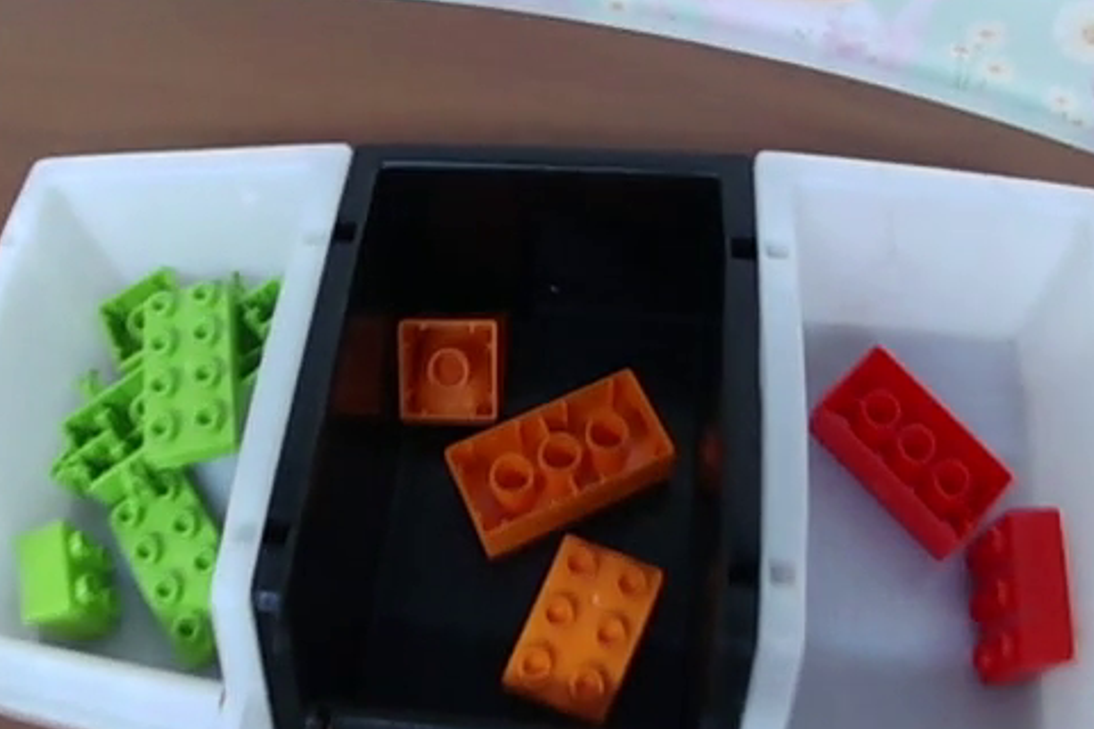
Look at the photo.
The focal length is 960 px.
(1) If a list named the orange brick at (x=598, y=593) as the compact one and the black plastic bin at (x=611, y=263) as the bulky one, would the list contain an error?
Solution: no
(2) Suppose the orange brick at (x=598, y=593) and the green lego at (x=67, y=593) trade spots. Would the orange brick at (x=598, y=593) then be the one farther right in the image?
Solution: no
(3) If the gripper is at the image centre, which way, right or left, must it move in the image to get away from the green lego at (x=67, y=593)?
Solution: right
